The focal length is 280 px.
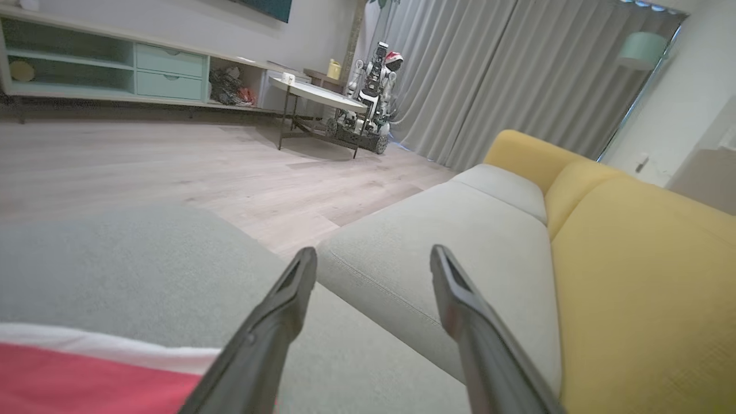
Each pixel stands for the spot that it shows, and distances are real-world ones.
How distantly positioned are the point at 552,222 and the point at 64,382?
1.692m

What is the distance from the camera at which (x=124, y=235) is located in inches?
16.51

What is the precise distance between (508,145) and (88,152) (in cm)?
268.6

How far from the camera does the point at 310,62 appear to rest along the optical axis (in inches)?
112.63

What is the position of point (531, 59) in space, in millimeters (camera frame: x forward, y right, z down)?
(2809, 1644, -1469)

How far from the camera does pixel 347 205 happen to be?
63.20 inches

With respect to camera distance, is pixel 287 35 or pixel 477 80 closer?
pixel 287 35

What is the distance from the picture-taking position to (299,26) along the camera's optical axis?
2.597m

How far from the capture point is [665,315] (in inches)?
15.80

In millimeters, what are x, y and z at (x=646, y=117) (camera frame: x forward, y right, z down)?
(2052, 2093, -667)

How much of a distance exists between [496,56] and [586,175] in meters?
2.106

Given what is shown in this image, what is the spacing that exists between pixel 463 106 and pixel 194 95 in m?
2.617

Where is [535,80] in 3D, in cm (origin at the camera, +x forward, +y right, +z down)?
(282.0, 169.2, -126.3)

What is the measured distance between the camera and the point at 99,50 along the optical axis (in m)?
1.527

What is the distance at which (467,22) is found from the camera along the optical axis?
3.010m

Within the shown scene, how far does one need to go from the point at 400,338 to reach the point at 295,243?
0.719 metres

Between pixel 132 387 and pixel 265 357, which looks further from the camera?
pixel 132 387

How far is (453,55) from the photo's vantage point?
10.303 ft

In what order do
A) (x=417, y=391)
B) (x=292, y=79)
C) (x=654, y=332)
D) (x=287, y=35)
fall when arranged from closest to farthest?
(x=417, y=391), (x=654, y=332), (x=292, y=79), (x=287, y=35)

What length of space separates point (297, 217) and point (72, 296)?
1026 millimetres

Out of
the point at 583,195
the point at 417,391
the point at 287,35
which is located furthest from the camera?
the point at 287,35

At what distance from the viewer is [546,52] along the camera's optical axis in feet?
8.965
